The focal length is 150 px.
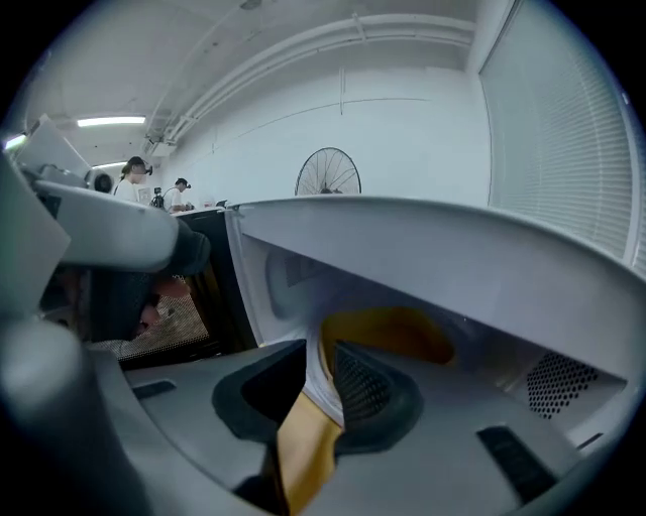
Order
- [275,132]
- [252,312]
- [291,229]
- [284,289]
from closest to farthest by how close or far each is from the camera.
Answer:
[291,229] < [252,312] < [284,289] < [275,132]

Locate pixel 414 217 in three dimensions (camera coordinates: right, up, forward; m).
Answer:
(0.026, 0.013, 0.038)

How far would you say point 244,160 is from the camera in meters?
1.85

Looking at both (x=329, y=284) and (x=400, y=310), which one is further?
(x=329, y=284)

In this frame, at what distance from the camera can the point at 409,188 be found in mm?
1099

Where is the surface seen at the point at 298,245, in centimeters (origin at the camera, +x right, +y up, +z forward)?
(-1.4, 0.9, 8.4)

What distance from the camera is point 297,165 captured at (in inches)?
62.94

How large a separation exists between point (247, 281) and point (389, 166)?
4.639ft

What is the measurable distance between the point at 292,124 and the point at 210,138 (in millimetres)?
1924

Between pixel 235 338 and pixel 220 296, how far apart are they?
0.240 feet

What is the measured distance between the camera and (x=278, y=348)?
8.8 centimetres

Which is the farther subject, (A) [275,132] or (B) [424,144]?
(A) [275,132]

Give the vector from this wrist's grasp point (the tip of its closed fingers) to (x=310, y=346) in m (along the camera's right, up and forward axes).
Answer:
(-0.013, -0.076, 0.108)

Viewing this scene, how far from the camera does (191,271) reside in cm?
6.7

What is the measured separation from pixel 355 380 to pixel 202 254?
0.358ft

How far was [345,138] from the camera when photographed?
44.95 inches

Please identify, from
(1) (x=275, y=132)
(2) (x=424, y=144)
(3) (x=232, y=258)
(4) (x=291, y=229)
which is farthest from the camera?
(1) (x=275, y=132)

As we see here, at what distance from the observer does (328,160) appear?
1108 millimetres

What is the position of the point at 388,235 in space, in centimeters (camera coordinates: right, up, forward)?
(2.1, 0.9, 4.6)

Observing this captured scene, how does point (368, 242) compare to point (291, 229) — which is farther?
point (291, 229)

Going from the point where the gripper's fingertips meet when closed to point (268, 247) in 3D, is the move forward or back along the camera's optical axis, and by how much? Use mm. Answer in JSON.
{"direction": "forward", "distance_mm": 73}

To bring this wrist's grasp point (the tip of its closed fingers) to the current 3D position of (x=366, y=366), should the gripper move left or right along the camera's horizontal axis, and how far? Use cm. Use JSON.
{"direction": "right", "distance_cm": 2.9}

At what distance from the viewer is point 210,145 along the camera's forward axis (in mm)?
2019

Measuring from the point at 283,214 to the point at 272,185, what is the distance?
209.0 centimetres

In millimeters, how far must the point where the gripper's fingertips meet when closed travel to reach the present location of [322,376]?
116

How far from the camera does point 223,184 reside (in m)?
2.16
